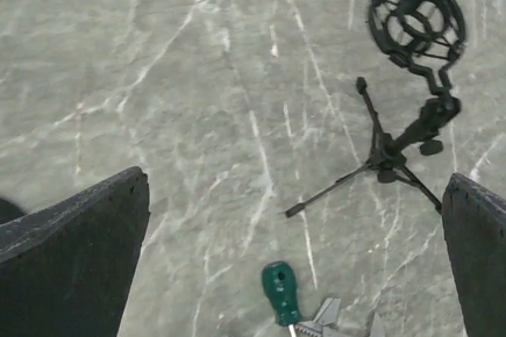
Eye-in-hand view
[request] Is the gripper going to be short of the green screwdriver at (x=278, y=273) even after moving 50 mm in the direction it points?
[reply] yes
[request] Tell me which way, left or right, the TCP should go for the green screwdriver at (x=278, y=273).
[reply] left
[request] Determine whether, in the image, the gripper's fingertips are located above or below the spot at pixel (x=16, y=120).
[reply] below
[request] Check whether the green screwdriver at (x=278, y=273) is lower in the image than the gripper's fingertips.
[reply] yes
